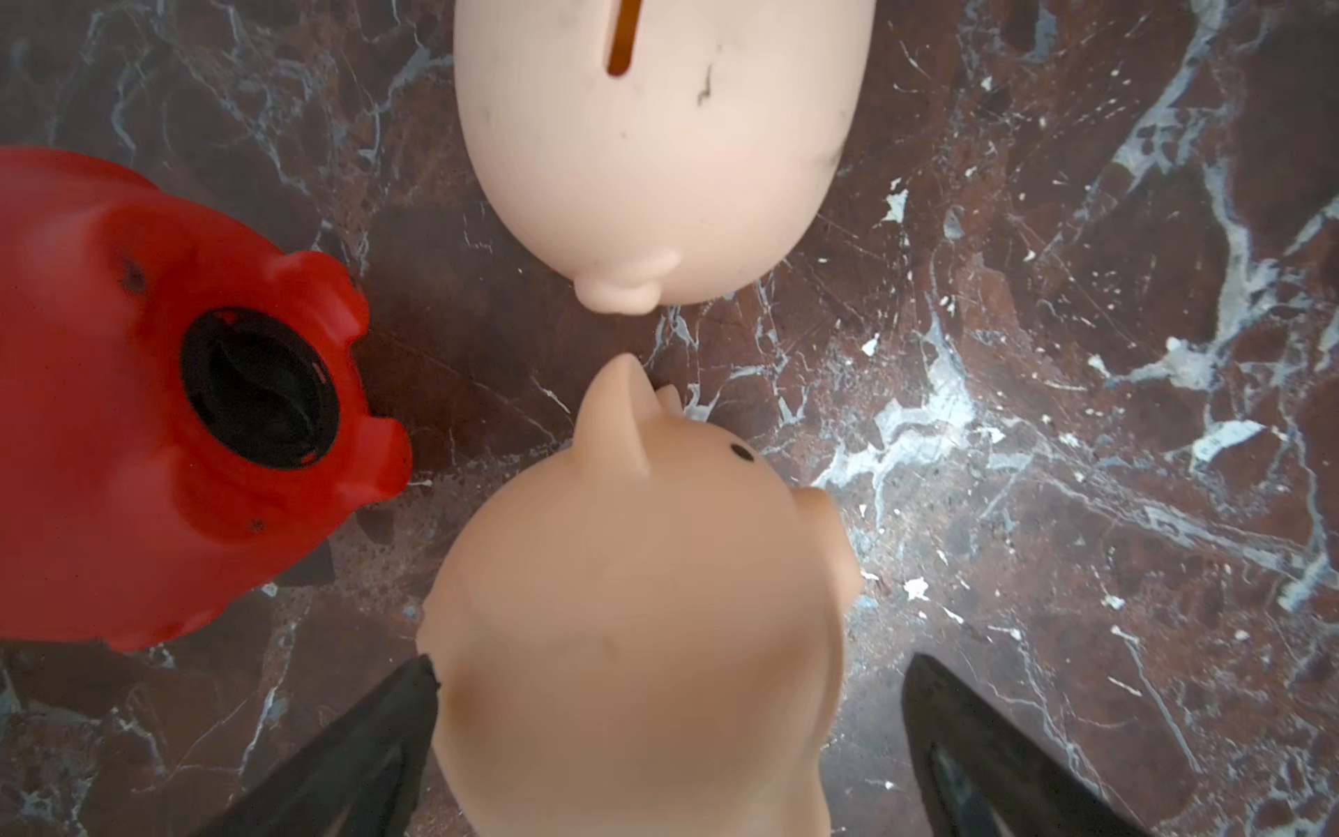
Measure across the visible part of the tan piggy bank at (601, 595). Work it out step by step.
Real size ≈ 10.5 cm
Endpoints: (428, 595), (857, 595)
Size in the image = 857 − 428 = 429 px
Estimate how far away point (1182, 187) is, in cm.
17.7
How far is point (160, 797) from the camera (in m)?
0.205
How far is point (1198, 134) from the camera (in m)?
0.175
